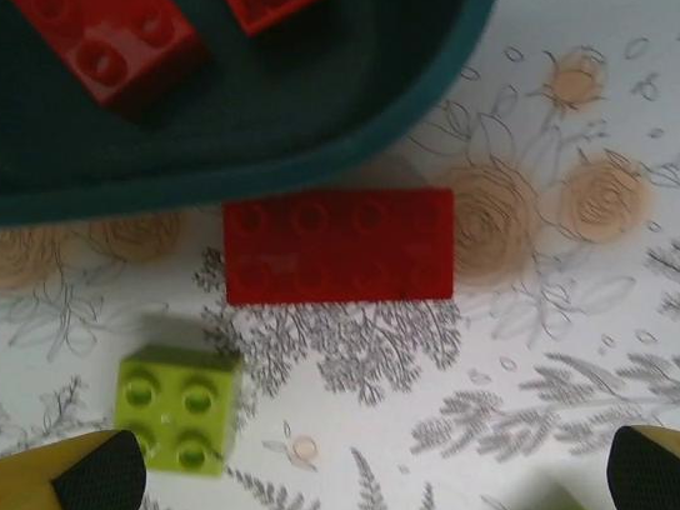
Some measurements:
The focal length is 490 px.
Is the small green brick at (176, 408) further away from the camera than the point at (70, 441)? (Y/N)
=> Y
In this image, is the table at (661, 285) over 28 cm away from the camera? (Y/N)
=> N
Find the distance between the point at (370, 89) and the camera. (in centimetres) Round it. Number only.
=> 14
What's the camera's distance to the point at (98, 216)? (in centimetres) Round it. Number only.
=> 9
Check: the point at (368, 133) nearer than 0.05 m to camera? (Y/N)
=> N
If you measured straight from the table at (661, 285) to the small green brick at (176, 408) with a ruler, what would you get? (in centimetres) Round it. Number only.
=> 16
